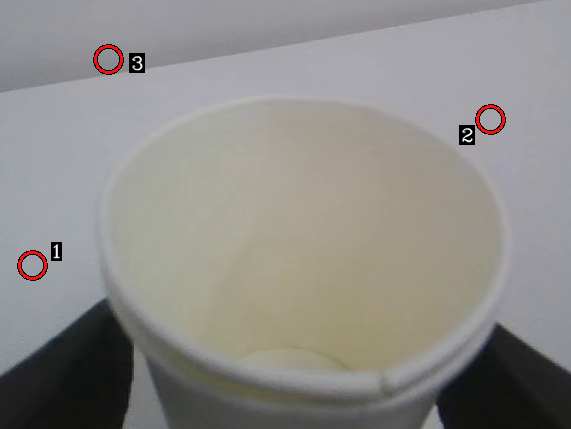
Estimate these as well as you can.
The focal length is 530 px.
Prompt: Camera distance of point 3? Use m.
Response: Estimated at 0.334 m.

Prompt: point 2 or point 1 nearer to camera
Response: The closer one is point 1.

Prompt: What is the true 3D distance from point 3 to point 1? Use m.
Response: The distance is about 0.187 m.

